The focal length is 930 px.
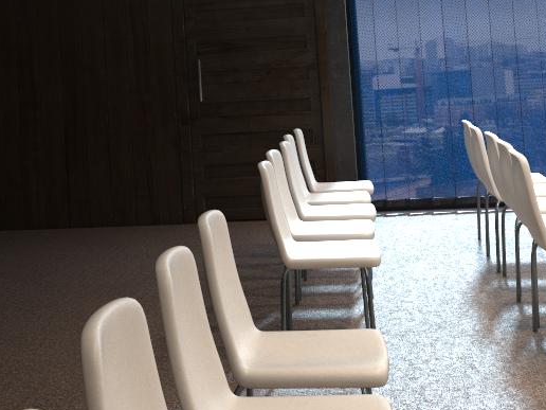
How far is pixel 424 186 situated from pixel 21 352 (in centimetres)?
464

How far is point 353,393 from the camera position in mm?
4047

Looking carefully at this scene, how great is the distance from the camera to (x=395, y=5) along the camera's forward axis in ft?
27.4

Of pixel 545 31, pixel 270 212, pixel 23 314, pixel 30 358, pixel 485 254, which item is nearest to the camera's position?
pixel 270 212

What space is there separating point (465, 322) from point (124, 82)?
4491 millimetres

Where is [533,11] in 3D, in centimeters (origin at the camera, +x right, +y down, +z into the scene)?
(233, -171, 824)

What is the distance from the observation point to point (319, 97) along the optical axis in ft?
27.3

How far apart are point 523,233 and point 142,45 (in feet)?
12.0

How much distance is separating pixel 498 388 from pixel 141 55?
5265mm

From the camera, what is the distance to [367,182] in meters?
7.03

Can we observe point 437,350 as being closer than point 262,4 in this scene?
Yes

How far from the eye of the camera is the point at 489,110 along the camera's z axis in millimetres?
8404

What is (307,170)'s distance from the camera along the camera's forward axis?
6.73m

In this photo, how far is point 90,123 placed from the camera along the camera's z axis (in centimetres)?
853

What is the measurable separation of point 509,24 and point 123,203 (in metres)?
3.85

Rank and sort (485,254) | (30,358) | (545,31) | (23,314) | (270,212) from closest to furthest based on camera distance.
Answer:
(270,212), (30,358), (23,314), (485,254), (545,31)

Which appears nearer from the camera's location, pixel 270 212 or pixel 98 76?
pixel 270 212

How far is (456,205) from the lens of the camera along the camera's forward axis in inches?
341

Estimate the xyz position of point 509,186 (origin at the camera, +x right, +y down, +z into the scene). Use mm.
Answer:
(1215, -103, 4933)

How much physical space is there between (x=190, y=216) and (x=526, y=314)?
405cm

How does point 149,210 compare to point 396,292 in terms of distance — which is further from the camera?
point 149,210

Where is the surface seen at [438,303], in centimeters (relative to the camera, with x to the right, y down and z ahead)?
(91, 52, 540)

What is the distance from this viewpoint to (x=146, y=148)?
8.52 metres
